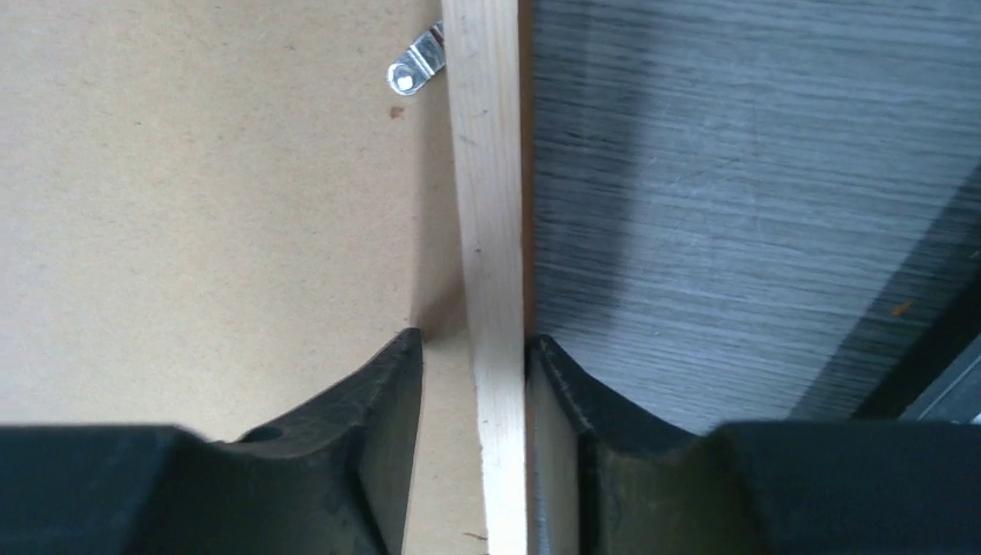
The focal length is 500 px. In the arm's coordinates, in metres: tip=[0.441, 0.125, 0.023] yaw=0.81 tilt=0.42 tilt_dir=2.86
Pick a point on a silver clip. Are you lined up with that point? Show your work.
Silver clip: at (420, 63)
Going straight down, the gripper lands at: (474, 344)
Gap right in the picture ≈ -0.012 m
Gap up in the picture ≈ 0.077 m
Picture right, in the arm's axes = (cos(yaw), sin(yaw)) = (cos(0.81), sin(0.81)) = (0.689, 0.724)
Picture up, in the arm's axes = (-sin(yaw), cos(yaw)) = (-0.724, 0.689)
Move = gap right · picture right + gap up · picture up = -0.012 · (0.689, 0.724) + 0.077 · (-0.724, 0.689) = (-0.064, 0.044) m
Target = tip + move = (0.441, 0.125) + (-0.064, 0.044) = (0.377, 0.169) m
Distance to move = √((-0.064)² + 0.044²) = 0.078 m
Lined up (within 0.02 m)? 0.078 ≥ 0.02, so no
